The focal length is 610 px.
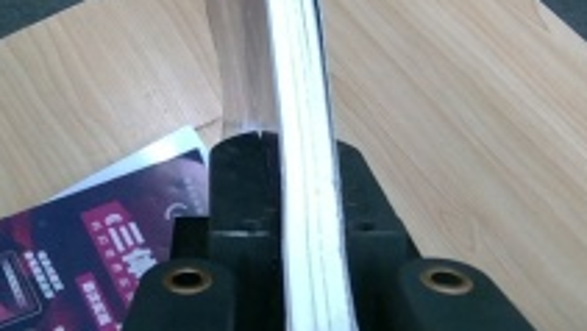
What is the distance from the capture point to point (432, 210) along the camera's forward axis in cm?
40.5

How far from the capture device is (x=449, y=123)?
43.6cm

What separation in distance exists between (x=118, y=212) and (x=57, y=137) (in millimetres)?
89

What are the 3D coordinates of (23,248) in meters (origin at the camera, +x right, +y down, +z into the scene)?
(-0.158, 0.049, 0.340)

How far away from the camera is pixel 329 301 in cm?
7.0

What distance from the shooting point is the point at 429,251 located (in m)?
0.392

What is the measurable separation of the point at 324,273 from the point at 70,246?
305 millimetres

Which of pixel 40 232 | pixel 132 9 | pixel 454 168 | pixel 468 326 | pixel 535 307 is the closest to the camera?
pixel 468 326

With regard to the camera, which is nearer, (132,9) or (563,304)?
(563,304)

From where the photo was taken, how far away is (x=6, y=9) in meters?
1.193

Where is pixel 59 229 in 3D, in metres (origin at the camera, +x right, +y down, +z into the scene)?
(-0.139, 0.038, 0.347)

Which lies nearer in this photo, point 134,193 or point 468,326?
point 468,326

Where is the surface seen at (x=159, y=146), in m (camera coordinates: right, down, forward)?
(-0.087, -0.013, 0.388)

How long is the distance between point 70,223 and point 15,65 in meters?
0.152

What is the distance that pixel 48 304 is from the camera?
1.075 ft

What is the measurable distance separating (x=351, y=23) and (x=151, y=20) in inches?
6.07

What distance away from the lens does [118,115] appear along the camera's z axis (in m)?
0.415

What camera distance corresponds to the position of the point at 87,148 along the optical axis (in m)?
0.401

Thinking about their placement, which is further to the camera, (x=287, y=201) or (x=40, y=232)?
(x=40, y=232)

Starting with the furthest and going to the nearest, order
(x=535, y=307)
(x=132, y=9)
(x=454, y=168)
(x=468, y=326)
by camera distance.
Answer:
(x=132, y=9) → (x=454, y=168) → (x=535, y=307) → (x=468, y=326)

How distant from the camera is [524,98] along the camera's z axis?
45.1 centimetres

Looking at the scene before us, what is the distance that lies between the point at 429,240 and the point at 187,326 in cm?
34.8

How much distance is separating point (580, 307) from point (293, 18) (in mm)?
365
